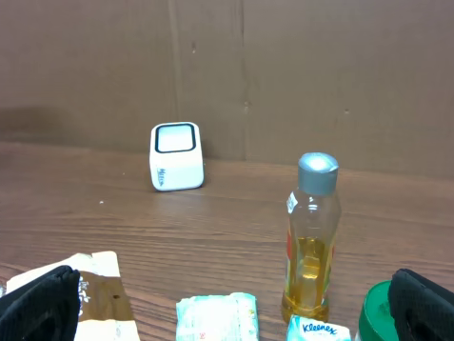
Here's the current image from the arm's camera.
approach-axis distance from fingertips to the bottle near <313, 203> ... 14 cm
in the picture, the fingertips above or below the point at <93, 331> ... Above
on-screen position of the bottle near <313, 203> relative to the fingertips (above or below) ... Above
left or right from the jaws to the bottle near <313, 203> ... Right
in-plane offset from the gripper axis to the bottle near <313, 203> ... 6 cm to the right, 5 cm down
